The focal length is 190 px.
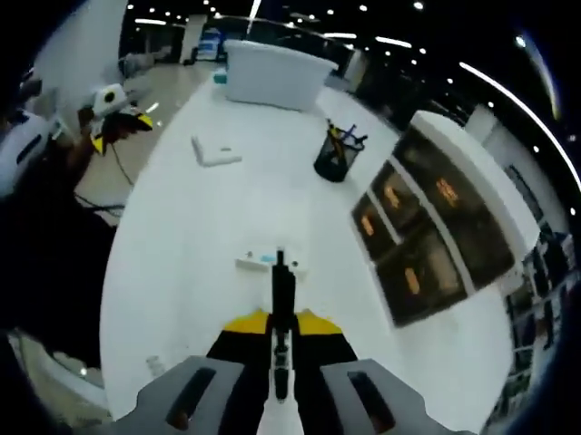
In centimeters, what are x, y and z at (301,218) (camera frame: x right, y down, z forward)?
(2.6, -0.8, 29.6)

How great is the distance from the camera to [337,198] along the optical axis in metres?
0.37

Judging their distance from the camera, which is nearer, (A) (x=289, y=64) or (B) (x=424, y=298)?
(B) (x=424, y=298)

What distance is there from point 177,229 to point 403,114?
18.305ft

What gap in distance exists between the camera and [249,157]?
386mm

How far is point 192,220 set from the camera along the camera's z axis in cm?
25.7

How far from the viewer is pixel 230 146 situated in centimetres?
37.3

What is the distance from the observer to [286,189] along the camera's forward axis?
0.35m

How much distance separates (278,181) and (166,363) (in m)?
0.34

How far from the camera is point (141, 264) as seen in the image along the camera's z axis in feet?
0.64

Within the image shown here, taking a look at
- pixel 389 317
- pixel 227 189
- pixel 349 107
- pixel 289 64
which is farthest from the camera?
pixel 349 107

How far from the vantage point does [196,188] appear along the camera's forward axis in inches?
11.67

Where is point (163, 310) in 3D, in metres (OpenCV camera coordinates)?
(-0.139, 0.100, 0.174)

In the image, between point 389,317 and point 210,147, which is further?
point 210,147

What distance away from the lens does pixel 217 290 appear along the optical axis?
8.25 inches

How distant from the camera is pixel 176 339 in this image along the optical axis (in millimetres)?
159

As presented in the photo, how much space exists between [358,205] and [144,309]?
1.173 feet

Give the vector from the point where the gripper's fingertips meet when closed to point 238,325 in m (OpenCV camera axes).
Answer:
(-0.036, -0.002, -0.039)

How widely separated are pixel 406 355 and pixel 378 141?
815 mm

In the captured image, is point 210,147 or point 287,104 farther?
point 287,104

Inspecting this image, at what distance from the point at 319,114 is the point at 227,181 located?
60.3 centimetres

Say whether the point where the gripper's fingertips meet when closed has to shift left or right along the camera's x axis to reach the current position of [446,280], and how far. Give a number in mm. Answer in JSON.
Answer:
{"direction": "right", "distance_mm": 175}

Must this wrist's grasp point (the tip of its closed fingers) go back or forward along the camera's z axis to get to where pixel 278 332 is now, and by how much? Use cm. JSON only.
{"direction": "back", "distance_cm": 2.3}

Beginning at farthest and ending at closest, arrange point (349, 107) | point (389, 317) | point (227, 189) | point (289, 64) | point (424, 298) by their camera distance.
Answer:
point (349, 107)
point (289, 64)
point (227, 189)
point (389, 317)
point (424, 298)

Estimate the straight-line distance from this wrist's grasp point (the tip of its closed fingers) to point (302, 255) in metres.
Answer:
0.13

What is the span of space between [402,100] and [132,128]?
18.590ft

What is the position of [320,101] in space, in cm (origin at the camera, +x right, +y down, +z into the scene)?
(19.8, -69.5, 91.4)
